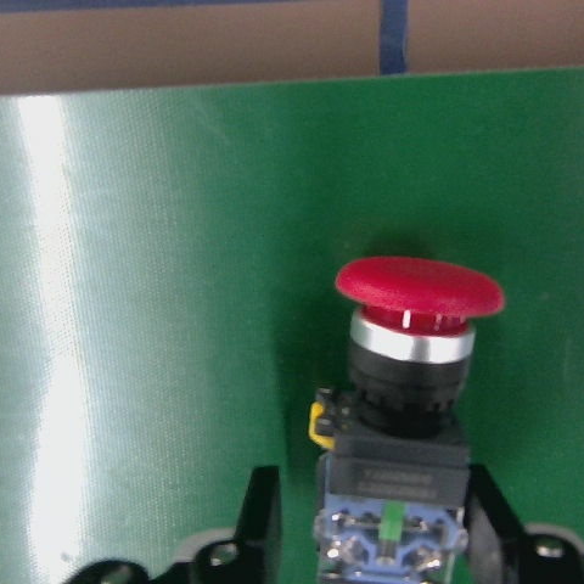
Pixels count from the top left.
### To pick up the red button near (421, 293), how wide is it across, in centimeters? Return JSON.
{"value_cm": 1.8}

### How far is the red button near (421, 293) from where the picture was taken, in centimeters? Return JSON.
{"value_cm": 12.8}

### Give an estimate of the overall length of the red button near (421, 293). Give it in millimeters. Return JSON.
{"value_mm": 40}

